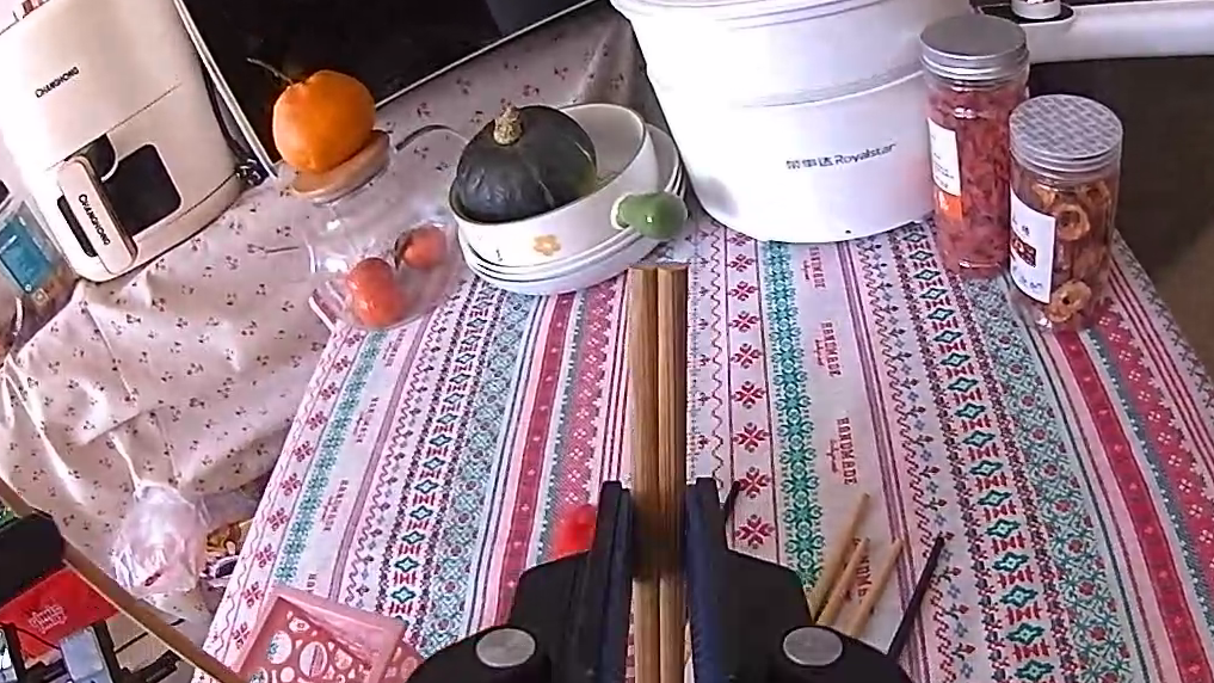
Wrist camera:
Is the white pot at (788, 73) or is the dark squash at (529, 164) the farther one from the camera?
dark squash

What's the minimum gripper opening that fits around the dark squash at (529, 164) in mm?
97

Measure how far the white pot at (788, 73) and the dark squash at (529, 164) are from each other. I need it in mm.
187

